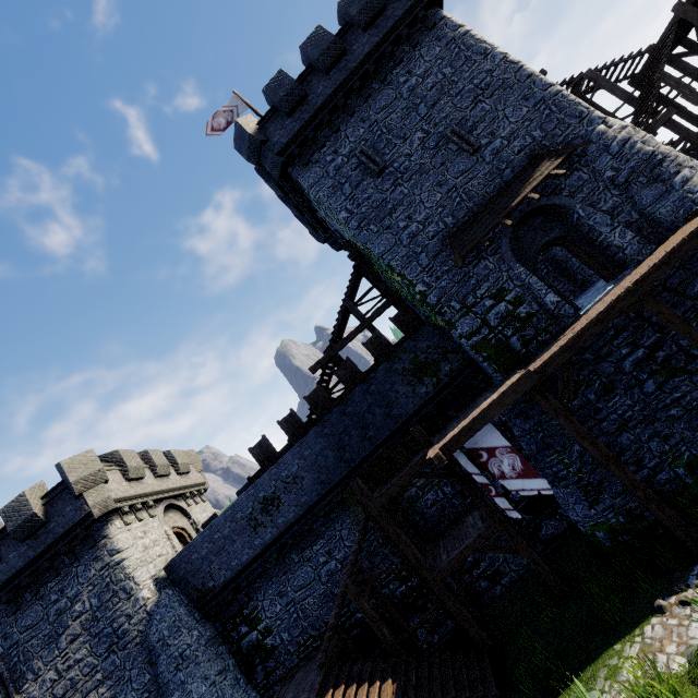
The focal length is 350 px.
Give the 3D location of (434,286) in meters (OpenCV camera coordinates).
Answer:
(3.54, -2.59, 14.44)

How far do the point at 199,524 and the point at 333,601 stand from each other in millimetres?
10832

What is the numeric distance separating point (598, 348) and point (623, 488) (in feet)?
14.9

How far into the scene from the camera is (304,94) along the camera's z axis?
16188 millimetres

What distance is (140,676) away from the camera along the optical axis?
14.6 m

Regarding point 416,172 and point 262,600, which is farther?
point 262,600

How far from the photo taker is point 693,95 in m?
15.1

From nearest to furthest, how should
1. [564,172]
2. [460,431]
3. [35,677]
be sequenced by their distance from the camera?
1. [460,431]
2. [564,172]
3. [35,677]

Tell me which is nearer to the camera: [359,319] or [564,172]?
[564,172]

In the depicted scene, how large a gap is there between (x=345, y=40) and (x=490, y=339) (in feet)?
50.1

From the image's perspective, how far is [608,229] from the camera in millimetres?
12805

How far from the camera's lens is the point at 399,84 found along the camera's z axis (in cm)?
1577

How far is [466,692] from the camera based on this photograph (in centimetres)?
998

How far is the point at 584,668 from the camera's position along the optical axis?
8.70m

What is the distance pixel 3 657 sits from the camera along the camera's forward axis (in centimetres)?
1513

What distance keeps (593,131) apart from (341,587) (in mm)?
19688

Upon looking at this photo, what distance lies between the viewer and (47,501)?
16.3 metres

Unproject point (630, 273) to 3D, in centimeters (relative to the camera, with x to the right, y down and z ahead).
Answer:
(973, -262, 1205)

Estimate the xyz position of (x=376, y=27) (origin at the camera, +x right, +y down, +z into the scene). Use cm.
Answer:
(126, -1457, 1583)

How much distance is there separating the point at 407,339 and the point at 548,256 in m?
10.7

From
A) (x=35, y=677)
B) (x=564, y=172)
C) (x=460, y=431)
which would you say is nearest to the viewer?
(x=460, y=431)

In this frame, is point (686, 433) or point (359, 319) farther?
point (359, 319)

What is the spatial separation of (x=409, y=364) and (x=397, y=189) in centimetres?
783
